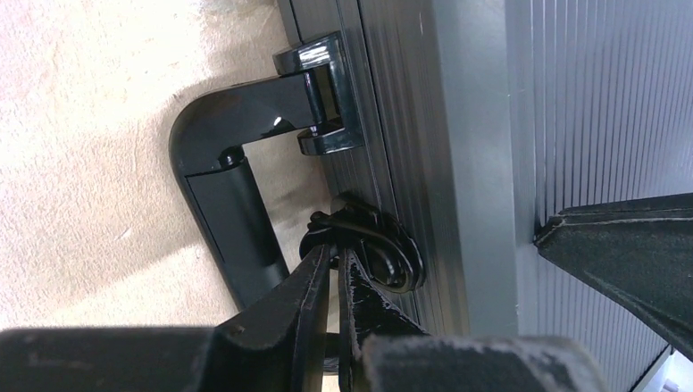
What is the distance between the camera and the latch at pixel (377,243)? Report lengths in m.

The depth is 0.137m.

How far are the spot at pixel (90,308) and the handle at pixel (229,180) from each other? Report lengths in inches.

approx 2.9in

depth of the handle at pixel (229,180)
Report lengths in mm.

138mm from the camera.

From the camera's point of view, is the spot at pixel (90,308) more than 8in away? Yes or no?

No.

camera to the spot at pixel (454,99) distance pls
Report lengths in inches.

Around 3.6in.

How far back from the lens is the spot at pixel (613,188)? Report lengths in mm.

I'd estimate 137mm.

